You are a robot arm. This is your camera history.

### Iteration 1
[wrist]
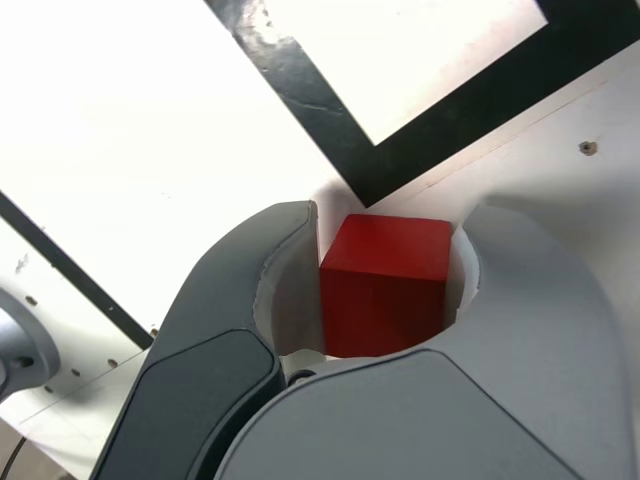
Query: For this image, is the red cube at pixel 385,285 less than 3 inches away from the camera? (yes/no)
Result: no
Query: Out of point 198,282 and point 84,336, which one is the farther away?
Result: point 84,336
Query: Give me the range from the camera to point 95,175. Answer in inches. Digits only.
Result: 7.6
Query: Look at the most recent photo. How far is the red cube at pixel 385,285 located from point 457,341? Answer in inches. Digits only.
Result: 2.1

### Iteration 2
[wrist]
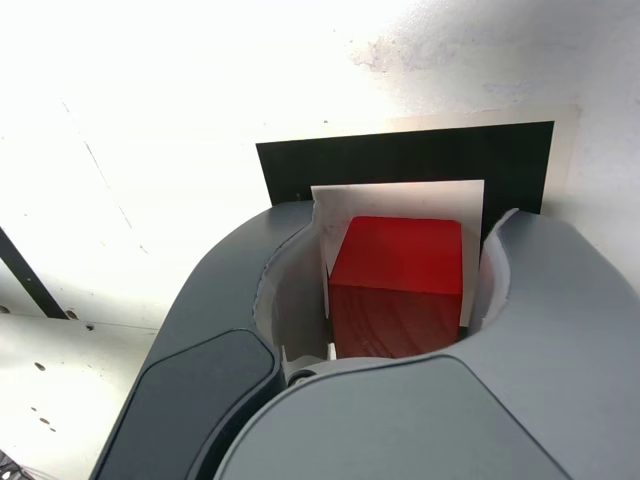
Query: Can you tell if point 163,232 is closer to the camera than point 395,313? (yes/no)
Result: no

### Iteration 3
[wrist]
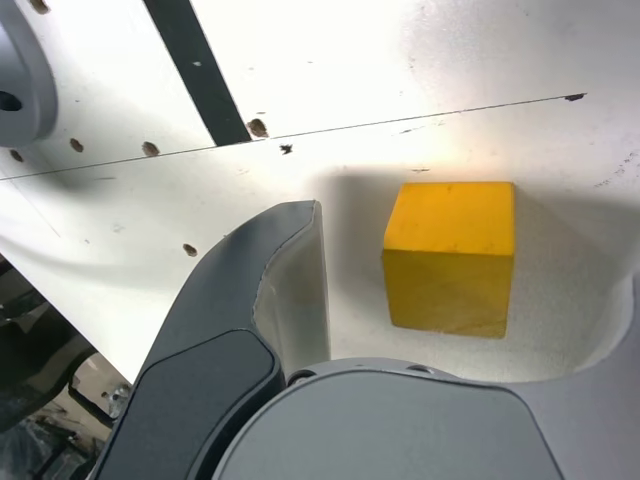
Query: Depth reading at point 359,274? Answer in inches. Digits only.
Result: 7.8

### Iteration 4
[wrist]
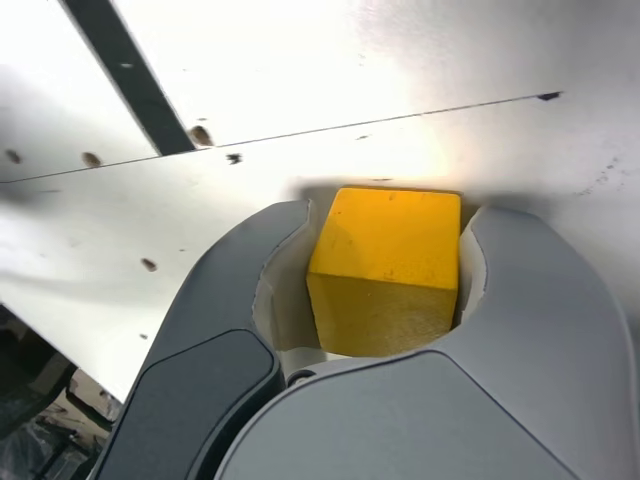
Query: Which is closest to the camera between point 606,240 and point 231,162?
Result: point 606,240
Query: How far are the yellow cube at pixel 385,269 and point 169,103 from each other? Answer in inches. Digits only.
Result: 3.8
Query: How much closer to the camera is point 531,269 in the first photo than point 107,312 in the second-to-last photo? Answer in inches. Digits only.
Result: 10.3
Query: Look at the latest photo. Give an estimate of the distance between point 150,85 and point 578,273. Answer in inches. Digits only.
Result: 5.5
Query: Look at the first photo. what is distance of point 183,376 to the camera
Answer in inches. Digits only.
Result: 2.7
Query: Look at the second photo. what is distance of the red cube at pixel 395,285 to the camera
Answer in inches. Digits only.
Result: 4.7
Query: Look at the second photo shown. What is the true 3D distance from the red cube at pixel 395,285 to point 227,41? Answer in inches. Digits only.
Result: 3.7
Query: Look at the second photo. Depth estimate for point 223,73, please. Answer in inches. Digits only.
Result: 5.2
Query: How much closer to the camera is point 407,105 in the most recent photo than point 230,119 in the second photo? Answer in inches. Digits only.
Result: 1.2
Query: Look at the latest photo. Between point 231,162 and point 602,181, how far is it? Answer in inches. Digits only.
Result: 4.7
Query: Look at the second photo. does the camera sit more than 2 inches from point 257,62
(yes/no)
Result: yes
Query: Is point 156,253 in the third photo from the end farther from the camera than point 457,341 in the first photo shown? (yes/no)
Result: yes
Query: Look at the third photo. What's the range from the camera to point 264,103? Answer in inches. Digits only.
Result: 6.0
